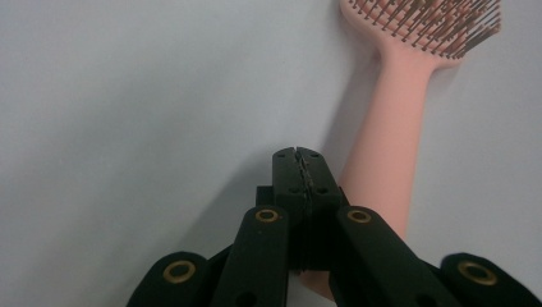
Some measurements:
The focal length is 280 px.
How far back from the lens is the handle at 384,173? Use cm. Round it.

10

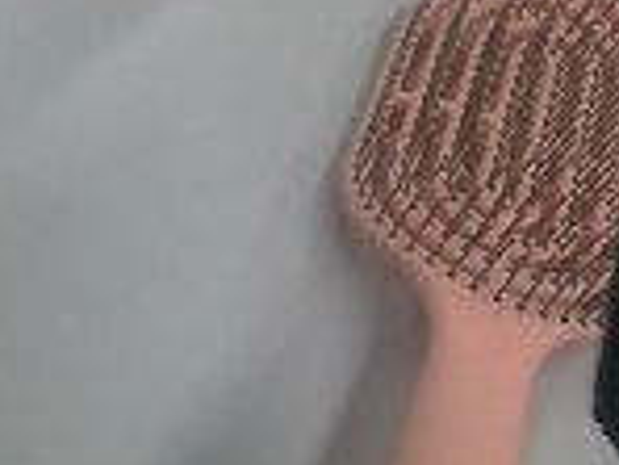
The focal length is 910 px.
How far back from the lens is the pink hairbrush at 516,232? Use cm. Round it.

20

